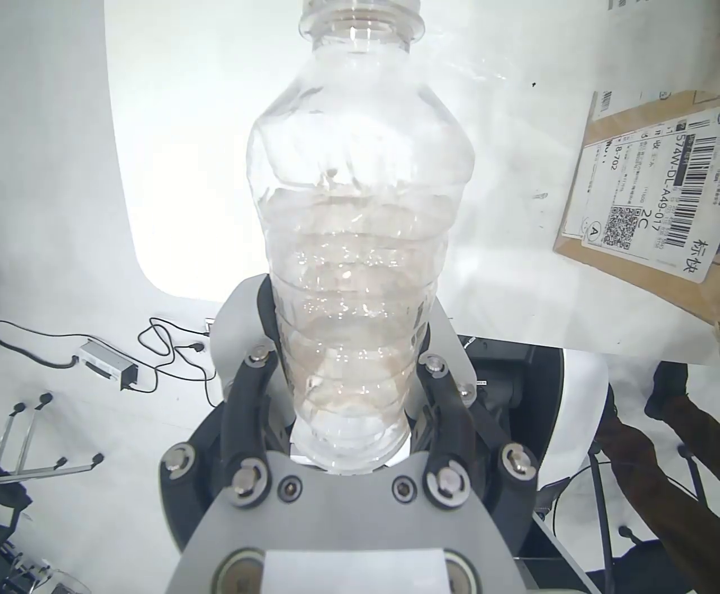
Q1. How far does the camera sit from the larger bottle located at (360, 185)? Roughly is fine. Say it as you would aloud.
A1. sixty-nine millimetres

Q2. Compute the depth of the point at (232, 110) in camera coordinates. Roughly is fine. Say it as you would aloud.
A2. two hundred forty-five millimetres

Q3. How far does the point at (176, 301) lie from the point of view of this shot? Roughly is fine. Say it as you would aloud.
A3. one thousand seventy-seven millimetres

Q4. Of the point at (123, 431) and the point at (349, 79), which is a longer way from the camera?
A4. the point at (123, 431)

